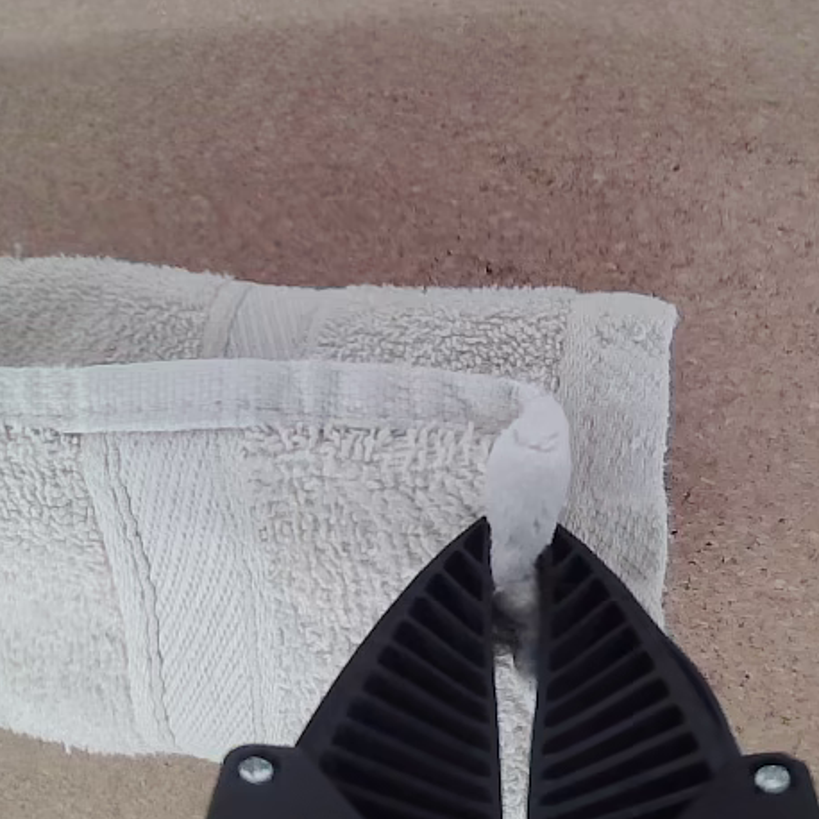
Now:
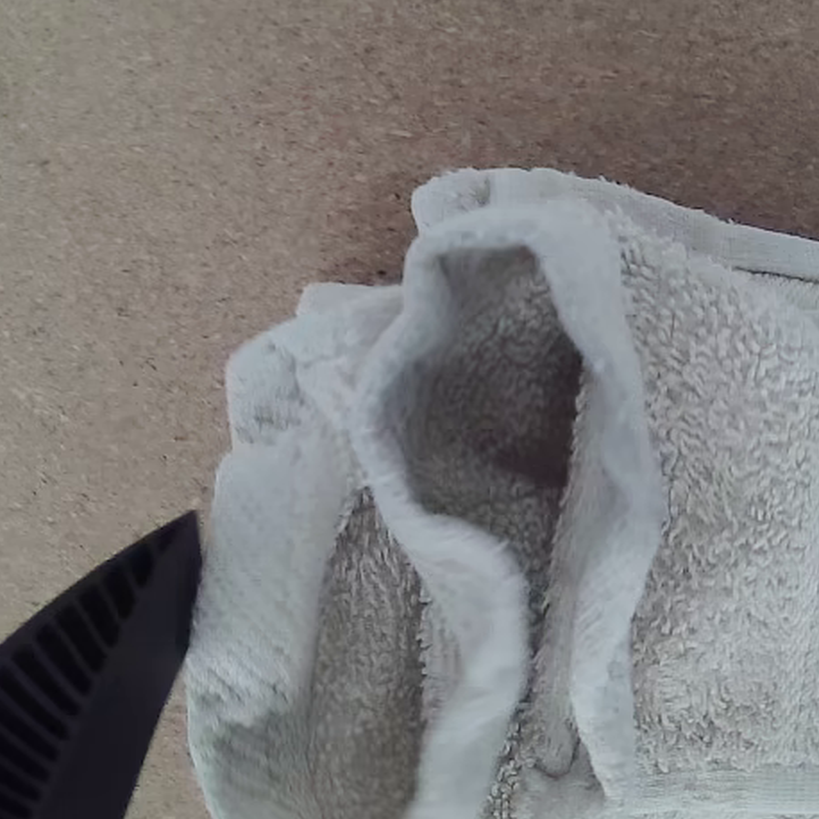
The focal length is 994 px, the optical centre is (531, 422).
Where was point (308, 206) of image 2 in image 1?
out of view
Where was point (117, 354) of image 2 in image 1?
out of view
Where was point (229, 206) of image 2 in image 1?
out of view
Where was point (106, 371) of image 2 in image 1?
out of view
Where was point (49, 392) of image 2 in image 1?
out of view
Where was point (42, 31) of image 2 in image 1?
out of view
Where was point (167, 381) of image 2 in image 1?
out of view
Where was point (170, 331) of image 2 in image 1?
out of view
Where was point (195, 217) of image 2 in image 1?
out of view
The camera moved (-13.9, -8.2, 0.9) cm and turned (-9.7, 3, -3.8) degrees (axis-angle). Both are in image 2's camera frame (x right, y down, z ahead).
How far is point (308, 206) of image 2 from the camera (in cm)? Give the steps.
Match in image 1: out of view, so can't triangulate
Estimated depth: about 18.2 cm
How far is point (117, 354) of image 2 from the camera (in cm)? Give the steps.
Match in image 1: out of view, so can't triangulate
Estimated depth: about 18.3 cm
